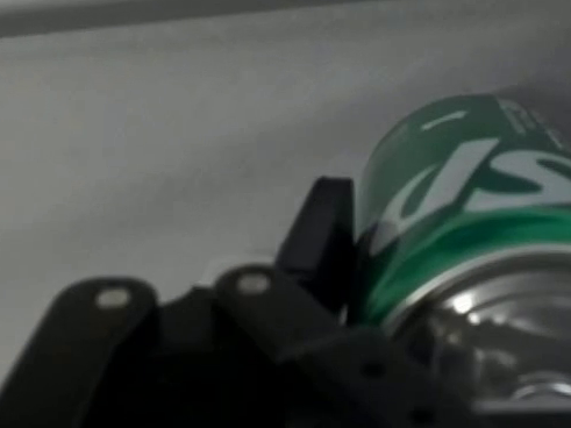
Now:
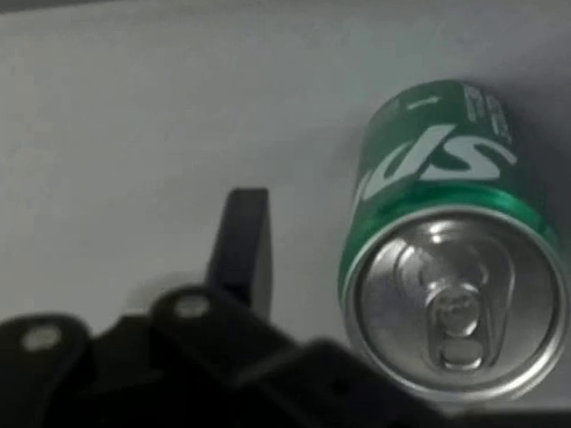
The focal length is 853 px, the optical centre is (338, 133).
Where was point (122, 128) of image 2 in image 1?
[51, 190]
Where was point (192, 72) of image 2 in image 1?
[136, 124]
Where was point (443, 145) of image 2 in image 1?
moved
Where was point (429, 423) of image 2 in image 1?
on the gripper
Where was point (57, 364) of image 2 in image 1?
on the gripper
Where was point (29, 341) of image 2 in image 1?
on the gripper
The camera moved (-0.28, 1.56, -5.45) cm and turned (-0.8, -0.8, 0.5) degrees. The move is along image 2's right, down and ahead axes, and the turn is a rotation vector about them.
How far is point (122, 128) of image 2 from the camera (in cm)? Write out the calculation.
Match in image 1: (51, 190)
Lens distortion: small
Without the rotation = (51, 190) rotated by (0.8, 0.8, -0.5) degrees = (65, 180)
Parallax in x = 65 - 122 = -57 px
Pixels from centre = 65 - 338 = -273 px
Depth = (focal length * move right - pixels from centre * move ahead) / parallax = (853 * (-0.28) - (-273) * (-5.45)) / (-57) = (-238.84 - 1487.85) / (-57) = -1726.69 / (-57) = 30.3 cm
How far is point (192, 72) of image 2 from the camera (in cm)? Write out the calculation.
Match in image 1: (136, 124)
Lens distortion: small
Without the rotation = (136, 124) rotated by (0.8, 0.8, -0.5) degrees = (148, 114)
Parallax in x = 148 - 192 = -44 px
Pixels from centre = 148 - 338 = -190 px
Depth = (focal length * move right - pixels from centre * move ahead) / parallax = (853 * (-0.28) - (-190) * (-5.45)) / (-44) = (-238.84 - 1035.5) / (-44) = -1274.34 / (-44) = 29.0 cm
